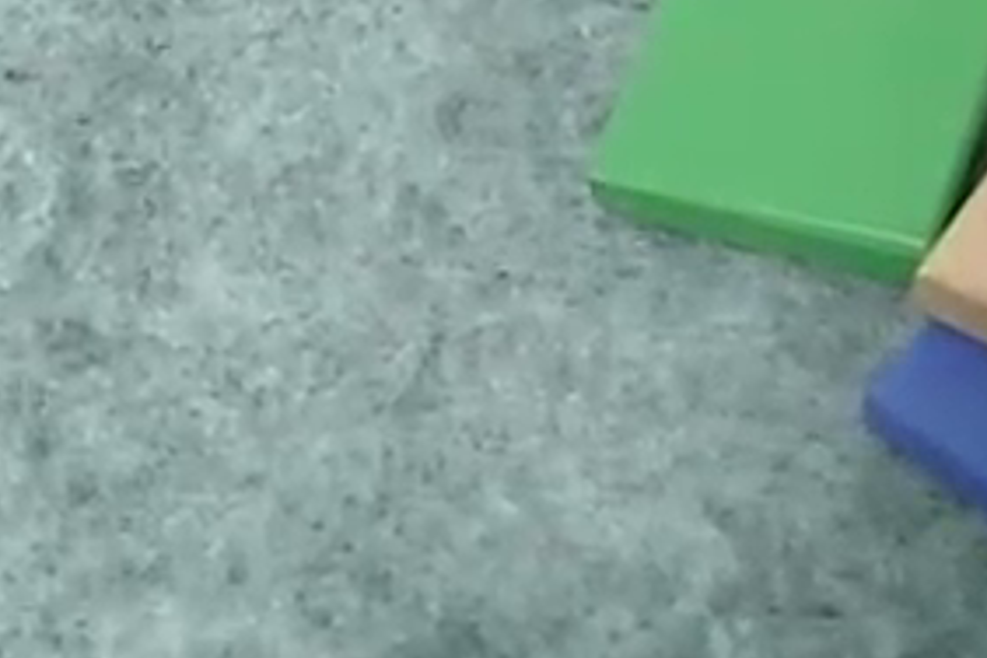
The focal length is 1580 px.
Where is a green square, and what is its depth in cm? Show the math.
Pixel: (813, 82)
Edge pixels: (651, 15), (978, 130)
Span in pixels = √((978 - 651)² + (130 - 15)²) = 347 px
Actual span ≈ 3.5 cm
Depth = focal length × actual span / span in pixels = 1580 × 3.5 / 347 = 15.9 cm
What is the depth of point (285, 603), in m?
0.168
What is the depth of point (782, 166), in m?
0.161
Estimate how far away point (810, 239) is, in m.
0.160
